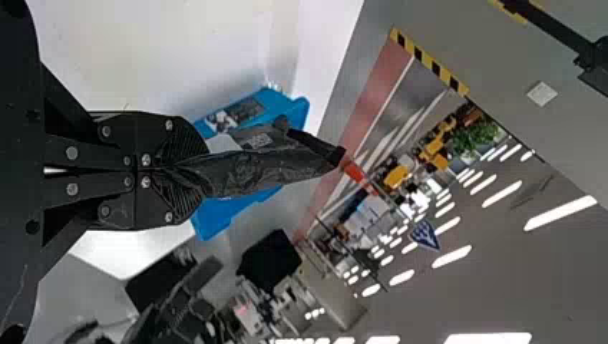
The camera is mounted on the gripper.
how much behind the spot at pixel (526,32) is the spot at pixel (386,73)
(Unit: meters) About 1.41 metres
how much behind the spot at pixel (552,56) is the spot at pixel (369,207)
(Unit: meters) About 6.91 metres
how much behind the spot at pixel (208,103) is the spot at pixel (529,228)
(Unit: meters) About 3.99 metres
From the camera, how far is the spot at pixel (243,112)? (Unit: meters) About 0.47 metres
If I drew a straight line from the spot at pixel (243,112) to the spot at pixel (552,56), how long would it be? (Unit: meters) About 2.18 metres
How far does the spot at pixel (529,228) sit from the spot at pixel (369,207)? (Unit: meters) About 4.54 metres
